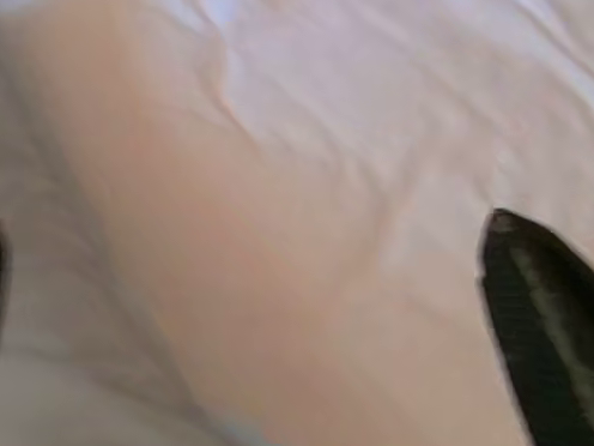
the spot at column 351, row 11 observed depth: 69.7 cm.
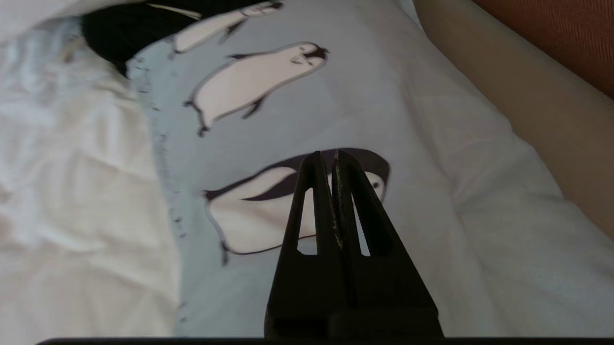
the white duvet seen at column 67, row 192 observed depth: 37.0 cm.
